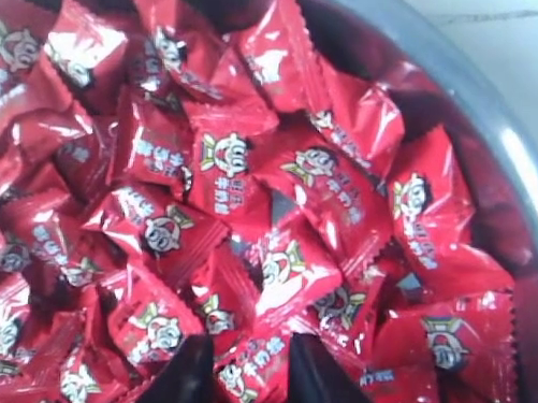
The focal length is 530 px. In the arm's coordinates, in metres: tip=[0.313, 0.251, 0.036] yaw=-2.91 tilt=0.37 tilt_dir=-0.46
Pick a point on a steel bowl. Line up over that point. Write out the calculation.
Steel bowl: pixel (374, 37)
Going straight down, the gripper lands at: (276, 336)
Gap right in the image ≈ 0.022 m
Gap up in the image ≈ 0.077 m
Image right, in the arm's axes = (cos(yaw), sin(yaw)) = (cos(-2.91), sin(-2.91)) = (-0.973, -0.230)
Image up, in the arm's axes = (-sin(yaw), cos(yaw)) = (0.230, -0.973)
Move = gap right · image right + gap up · image up = 0.022 · (-0.973, -0.230) + 0.077 · (0.230, -0.973) = (-0.004, -0.080) m
New position = tip + move = (0.313, 0.251) + (-0.004, -0.080) = (0.309, 0.171) m
Distance to move = √((-0.004)² + (-0.080)²) = 0.080 m
Lined up to begin with (within 0.02 m)? 0.080 ≥ 0.02, so no
